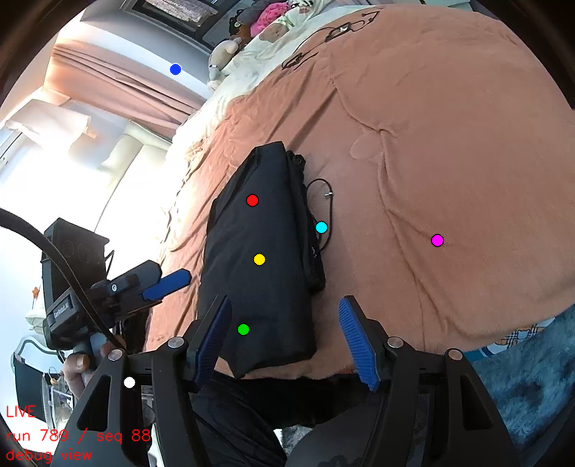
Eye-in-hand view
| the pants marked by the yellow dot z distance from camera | 261 millimetres. |
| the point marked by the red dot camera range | 312 millimetres. |
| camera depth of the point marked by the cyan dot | 282 millimetres. |
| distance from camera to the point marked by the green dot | 242 millimetres. |
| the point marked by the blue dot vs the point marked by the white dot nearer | The point marked by the white dot. |
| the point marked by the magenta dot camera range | 173 millimetres. |
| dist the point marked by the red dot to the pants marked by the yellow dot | 94 millimetres. |
